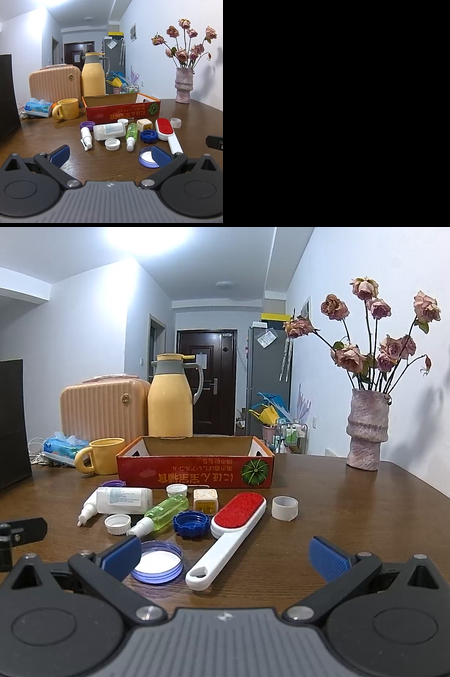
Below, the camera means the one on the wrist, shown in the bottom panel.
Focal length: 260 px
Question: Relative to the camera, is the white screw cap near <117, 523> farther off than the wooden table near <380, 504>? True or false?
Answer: False.

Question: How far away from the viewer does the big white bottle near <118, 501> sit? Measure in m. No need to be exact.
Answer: 0.37 meters.

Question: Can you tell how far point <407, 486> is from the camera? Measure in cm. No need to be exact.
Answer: 58 centimeters.

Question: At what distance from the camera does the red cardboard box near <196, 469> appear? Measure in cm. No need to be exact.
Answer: 52 centimeters.

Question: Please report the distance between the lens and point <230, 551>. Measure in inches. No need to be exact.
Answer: 12 inches.

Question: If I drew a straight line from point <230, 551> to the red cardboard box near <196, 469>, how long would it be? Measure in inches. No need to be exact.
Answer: 10 inches.

